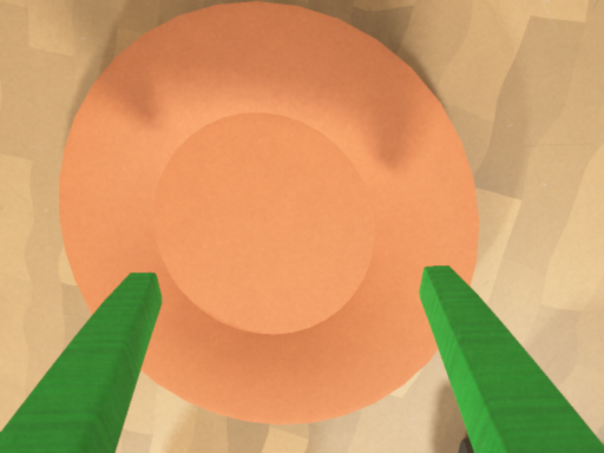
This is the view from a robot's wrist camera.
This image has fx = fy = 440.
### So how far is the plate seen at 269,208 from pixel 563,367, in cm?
13.0 centimetres

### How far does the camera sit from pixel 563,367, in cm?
17.2 centimetres

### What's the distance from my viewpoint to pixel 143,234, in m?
0.186 metres

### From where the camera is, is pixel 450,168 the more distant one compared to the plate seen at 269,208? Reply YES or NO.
NO

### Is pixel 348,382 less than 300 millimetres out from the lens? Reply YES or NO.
YES

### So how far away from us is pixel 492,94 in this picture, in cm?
15.4 centimetres

